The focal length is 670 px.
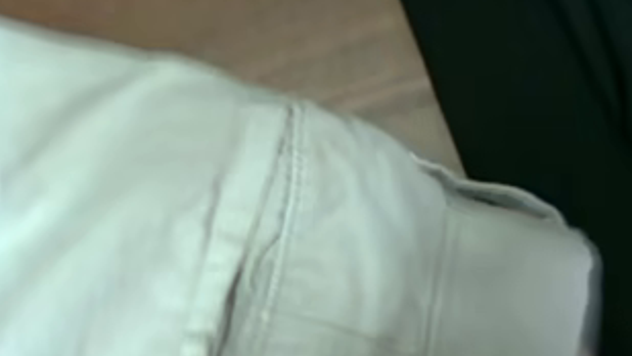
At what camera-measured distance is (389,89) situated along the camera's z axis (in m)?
0.237

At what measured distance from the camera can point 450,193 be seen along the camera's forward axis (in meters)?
0.222

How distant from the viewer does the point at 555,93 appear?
219 mm

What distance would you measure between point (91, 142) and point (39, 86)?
0.111ft

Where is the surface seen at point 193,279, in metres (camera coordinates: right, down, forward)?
(-0.040, 0.033, 0.213)

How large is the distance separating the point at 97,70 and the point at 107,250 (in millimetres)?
69

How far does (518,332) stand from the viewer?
20.1 centimetres

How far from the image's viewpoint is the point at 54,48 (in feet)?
0.824

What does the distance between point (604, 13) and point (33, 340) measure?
21.4 centimetres

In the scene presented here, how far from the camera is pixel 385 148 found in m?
0.226

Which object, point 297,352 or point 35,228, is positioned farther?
point 35,228

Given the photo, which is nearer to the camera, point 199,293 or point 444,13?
point 199,293

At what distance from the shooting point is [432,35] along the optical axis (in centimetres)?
23.4

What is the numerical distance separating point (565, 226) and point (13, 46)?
0.689 feet

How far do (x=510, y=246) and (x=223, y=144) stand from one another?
0.316 ft

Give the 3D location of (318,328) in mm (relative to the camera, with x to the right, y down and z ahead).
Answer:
(0, 46, 203)

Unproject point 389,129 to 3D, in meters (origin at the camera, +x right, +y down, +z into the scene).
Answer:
(0.025, -0.017, 0.235)

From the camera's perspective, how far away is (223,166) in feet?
0.725

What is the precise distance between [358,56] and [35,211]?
129 mm

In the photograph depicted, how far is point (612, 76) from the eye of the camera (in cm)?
21.3
